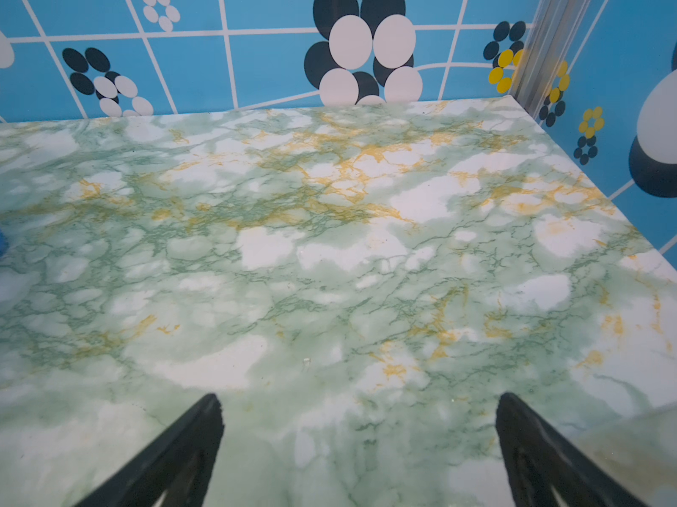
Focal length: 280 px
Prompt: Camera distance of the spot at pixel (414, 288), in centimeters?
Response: 20.4 centimeters

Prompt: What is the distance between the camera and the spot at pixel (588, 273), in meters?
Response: 0.211 meters

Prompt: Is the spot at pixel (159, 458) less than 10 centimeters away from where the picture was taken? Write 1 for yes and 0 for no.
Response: 1

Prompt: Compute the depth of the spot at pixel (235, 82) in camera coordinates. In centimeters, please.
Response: 38.5 centimeters

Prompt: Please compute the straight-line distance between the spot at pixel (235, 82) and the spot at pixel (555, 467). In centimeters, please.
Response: 45.5 centimeters

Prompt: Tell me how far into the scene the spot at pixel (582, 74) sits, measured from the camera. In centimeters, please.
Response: 34.7 centimeters

